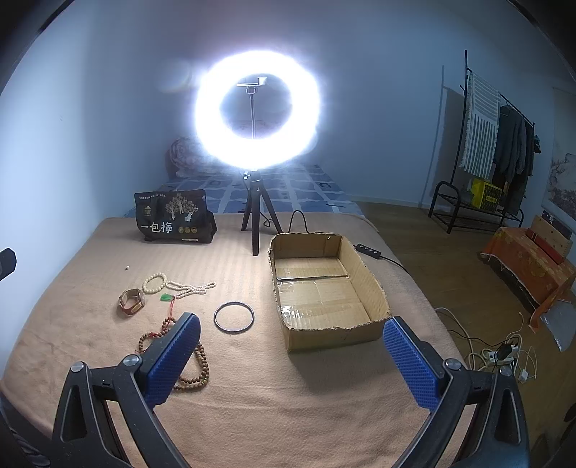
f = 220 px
Which is further off, the cardboard box at pixel (364, 288) or the tan blanket at pixel (324, 414)?
Answer:
The cardboard box
At what distance from the camera does the spot at pixel (473, 249) appear?
Answer:
52.6in
Which one is closer up, the spot at pixel (357, 360) or the spot at pixel (235, 405)?
Answer:
The spot at pixel (235, 405)
What is the depth value of the spot at pixel (283, 432)?
Answer:
8.1in
